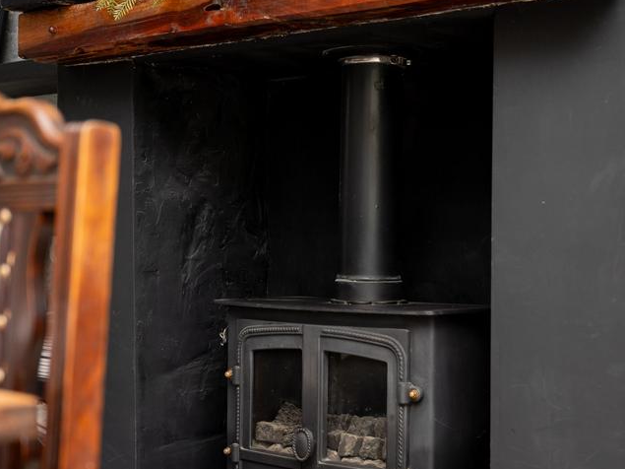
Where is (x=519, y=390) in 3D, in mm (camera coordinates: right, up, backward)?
(467, -353, -2396)

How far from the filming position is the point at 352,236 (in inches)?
117

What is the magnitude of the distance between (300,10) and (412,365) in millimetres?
906

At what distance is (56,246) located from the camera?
115 cm

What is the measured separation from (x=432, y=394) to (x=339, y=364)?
1.18 feet

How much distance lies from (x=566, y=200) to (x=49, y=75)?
1996 millimetres

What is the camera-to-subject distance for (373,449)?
2813 mm

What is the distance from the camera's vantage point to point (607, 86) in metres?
2.27

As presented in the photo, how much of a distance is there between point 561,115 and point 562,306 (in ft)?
1.38

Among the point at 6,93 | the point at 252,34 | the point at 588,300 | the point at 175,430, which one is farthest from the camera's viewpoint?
the point at 6,93

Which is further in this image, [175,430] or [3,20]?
[3,20]

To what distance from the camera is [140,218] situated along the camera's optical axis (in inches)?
128

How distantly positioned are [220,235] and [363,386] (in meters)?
0.81

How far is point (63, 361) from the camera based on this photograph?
1.10 metres

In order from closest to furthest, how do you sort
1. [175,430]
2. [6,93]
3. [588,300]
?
1. [588,300]
2. [175,430]
3. [6,93]

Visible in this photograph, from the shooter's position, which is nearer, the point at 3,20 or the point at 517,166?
the point at 517,166

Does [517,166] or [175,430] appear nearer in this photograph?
[517,166]

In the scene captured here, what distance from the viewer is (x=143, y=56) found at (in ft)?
10.4

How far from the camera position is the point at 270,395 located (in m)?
3.08

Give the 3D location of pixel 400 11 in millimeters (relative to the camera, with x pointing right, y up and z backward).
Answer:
(202, 514, -2472)

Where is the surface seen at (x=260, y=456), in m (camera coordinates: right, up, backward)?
(-0.14, -0.61, -2.97)

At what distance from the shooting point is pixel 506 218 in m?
2.43

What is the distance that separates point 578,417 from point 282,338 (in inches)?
36.4
